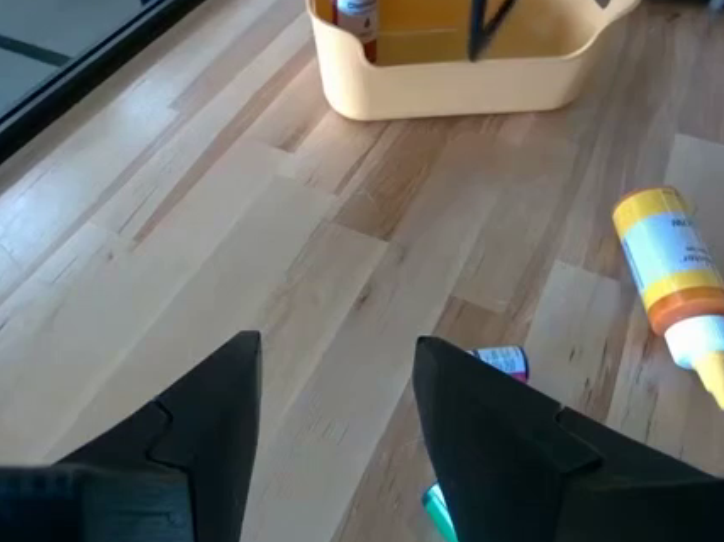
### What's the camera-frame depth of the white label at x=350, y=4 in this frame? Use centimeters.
38.5 cm

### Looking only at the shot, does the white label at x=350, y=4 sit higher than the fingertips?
yes

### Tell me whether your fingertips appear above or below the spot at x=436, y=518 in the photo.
above

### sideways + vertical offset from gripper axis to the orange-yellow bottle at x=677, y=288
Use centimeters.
16.8 cm right, then 4.2 cm down

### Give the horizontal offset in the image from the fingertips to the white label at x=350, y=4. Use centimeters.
2.5 cm right

